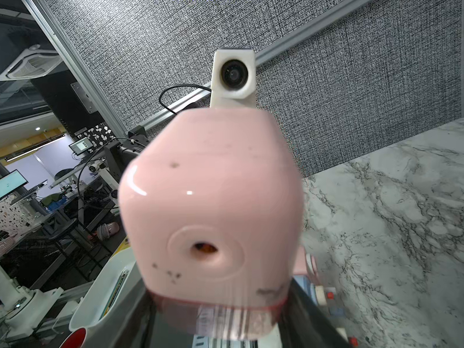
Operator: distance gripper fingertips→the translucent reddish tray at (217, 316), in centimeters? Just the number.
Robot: 2.6
